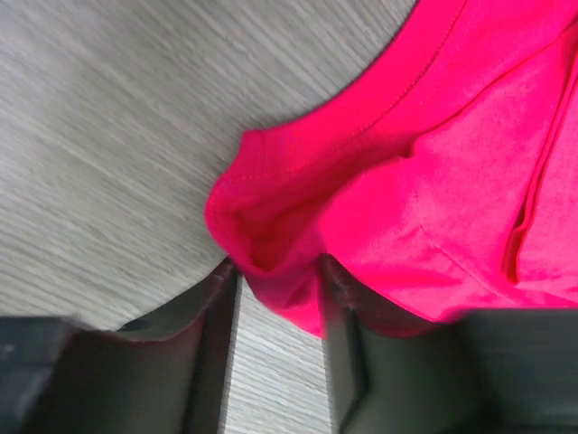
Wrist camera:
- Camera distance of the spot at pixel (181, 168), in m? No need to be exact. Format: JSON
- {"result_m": 0.14}
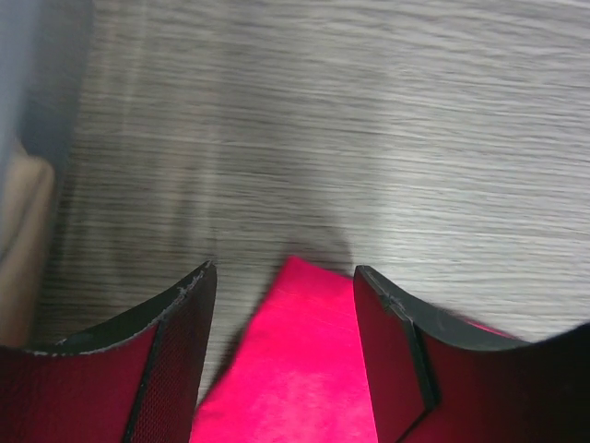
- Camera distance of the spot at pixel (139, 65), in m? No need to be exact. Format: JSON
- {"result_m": 0.13}
